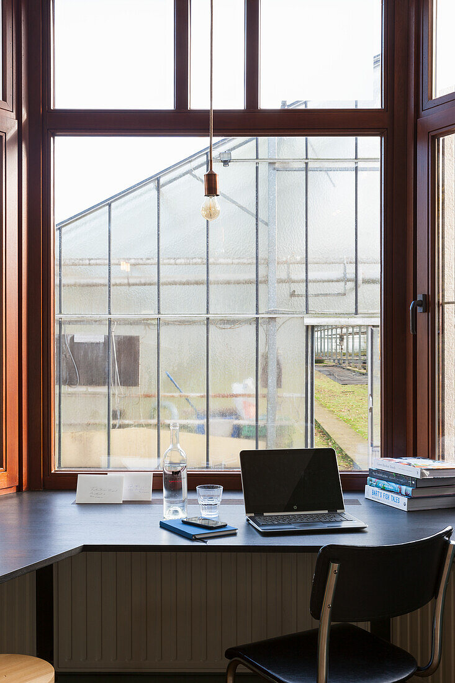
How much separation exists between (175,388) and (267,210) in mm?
846

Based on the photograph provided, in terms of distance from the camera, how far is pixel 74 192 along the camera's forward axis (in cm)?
239

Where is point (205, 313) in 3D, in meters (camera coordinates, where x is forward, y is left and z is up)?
(2.47, 0.09, 0.12)

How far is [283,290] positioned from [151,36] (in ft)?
3.81

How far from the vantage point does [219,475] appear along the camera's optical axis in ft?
7.60

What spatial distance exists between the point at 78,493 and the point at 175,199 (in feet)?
4.08

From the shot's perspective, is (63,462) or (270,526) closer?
(270,526)

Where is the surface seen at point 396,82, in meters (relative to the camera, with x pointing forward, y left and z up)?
(2.31, -0.67, 1.02)

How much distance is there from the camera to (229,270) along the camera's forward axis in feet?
8.11

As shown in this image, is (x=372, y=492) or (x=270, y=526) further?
(x=372, y=492)

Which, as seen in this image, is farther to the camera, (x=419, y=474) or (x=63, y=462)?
(x=63, y=462)

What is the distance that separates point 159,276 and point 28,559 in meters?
1.31

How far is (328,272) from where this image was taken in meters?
2.46

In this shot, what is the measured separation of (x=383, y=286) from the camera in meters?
2.32

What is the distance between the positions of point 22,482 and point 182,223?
1.23m

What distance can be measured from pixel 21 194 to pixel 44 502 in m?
1.18

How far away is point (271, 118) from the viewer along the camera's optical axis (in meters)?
2.34

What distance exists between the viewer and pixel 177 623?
2.22 meters

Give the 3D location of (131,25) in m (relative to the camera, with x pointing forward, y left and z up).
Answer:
(2.39, 0.39, 1.29)

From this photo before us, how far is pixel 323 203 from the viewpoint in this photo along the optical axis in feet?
8.07

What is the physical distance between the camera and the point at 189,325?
2.46 meters
